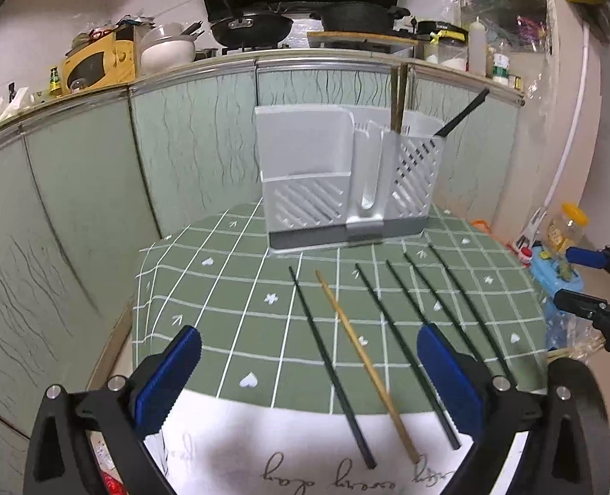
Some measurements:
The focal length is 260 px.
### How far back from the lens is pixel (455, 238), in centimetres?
38.2 cm

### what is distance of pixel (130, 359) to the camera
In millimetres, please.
644 mm

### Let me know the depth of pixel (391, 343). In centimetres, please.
23.2 cm

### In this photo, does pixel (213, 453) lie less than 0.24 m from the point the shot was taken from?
Yes

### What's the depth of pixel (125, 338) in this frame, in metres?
0.694 m

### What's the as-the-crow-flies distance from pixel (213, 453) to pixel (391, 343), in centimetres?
18.9 cm

